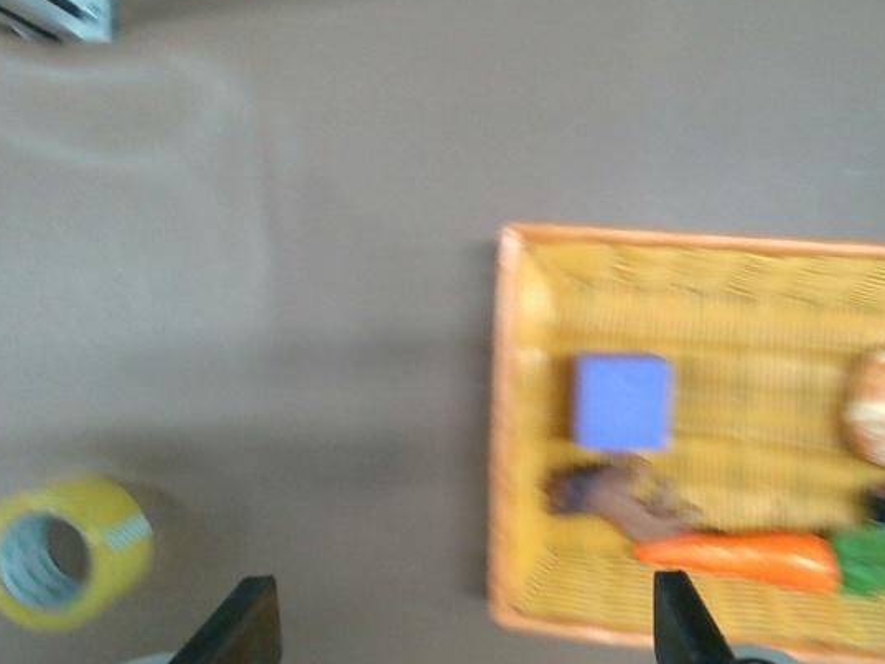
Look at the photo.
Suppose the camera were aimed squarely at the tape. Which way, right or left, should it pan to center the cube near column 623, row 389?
right
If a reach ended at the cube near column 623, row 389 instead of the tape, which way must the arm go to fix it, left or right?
left
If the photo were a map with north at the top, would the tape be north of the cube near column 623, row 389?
no
